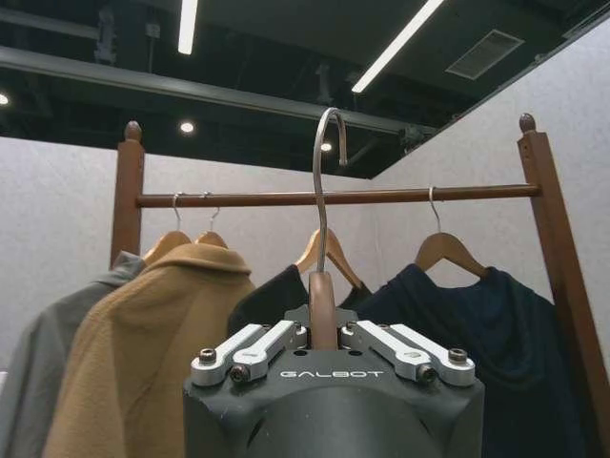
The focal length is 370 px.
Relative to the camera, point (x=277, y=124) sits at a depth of 5.250 metres.
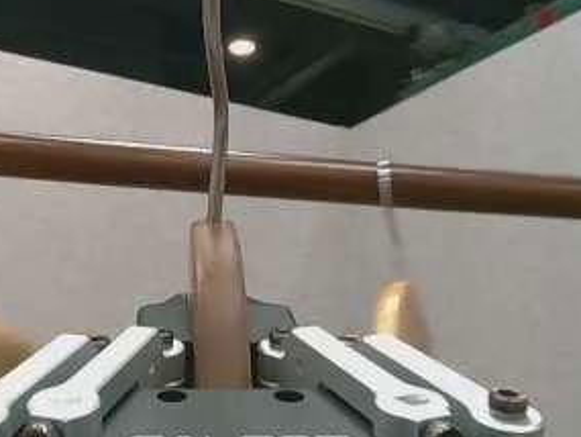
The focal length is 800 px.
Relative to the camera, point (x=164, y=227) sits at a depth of 2.128 metres.
